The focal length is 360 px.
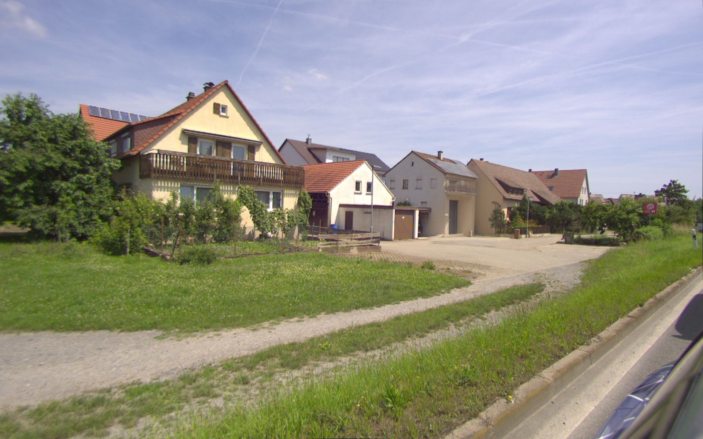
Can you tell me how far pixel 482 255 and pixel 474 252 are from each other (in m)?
1.69

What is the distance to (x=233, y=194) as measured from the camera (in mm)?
20632

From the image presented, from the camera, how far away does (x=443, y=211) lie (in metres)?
42.3

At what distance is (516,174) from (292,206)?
52.8 metres

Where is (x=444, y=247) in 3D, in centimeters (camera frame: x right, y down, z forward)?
(584, 187, 2172)

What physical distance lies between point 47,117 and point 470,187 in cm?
4154

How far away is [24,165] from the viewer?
52.4 feet

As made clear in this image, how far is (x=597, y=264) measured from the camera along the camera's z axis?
1453 cm

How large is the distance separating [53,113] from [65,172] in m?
3.11

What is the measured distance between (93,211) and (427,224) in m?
23.8

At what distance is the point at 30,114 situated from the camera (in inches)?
687

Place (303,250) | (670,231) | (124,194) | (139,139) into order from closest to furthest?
(303,250), (124,194), (139,139), (670,231)

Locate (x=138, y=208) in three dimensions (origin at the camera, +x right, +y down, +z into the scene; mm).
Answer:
(-8745, -285, 15260)

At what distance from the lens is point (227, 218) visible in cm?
1890

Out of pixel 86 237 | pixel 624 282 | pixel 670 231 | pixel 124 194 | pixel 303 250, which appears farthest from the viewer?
pixel 670 231

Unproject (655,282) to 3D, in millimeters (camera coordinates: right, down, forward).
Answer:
(6358, 1323, 7476)

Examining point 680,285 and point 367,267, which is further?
point 367,267

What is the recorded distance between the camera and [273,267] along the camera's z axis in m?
10.7

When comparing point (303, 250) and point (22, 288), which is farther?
point (303, 250)

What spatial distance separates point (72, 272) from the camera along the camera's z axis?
9472 millimetres

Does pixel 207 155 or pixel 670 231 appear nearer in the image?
pixel 207 155

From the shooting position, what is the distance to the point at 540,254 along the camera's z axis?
63.0ft

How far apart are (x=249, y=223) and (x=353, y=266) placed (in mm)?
11703
